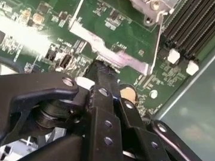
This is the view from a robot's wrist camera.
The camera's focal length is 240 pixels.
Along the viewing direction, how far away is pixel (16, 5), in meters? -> 0.180 meters
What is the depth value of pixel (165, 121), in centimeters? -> 22.4 centimeters
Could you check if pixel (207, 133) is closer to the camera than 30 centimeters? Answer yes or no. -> yes
